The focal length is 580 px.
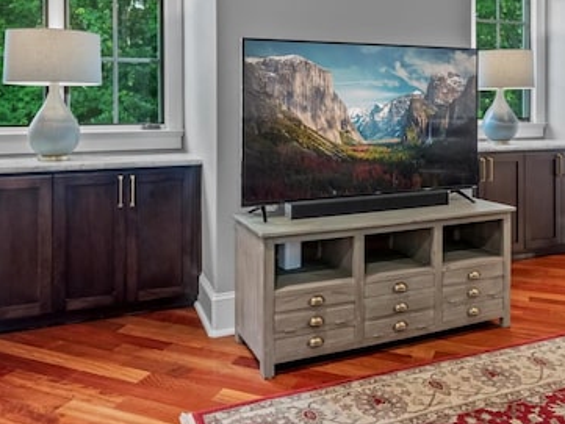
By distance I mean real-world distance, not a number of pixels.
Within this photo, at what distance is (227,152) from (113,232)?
31.5 inches

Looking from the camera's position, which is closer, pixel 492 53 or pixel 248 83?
pixel 248 83

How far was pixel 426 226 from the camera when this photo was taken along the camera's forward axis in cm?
279

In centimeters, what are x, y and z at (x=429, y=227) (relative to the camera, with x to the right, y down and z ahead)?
(72, 7, 281)

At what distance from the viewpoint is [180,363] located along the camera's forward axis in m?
2.77

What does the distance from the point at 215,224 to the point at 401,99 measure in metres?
1.17

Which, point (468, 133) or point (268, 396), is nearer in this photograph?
point (268, 396)

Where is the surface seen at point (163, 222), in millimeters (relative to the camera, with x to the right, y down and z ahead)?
(-666, 52, 3348)

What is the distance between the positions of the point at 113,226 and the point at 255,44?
1319 mm

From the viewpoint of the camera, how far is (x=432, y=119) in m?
3.01

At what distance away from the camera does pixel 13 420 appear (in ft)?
7.63

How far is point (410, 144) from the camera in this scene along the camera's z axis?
2975 millimetres

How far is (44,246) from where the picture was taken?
3151 millimetres

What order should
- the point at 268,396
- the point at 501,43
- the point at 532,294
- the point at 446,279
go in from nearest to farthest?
the point at 268,396 → the point at 446,279 → the point at 532,294 → the point at 501,43

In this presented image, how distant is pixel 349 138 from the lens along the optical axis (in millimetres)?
2855

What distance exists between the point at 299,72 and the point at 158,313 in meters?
1.61

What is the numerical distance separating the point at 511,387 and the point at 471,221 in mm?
839

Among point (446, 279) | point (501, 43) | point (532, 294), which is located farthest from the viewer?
point (501, 43)

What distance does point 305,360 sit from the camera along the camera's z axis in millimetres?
2738

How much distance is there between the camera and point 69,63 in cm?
306

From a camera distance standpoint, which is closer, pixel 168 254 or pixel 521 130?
pixel 168 254

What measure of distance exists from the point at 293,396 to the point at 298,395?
0.07 feet

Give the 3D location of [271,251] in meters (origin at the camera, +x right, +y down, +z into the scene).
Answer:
(-0.04, 0.16, 2.51)
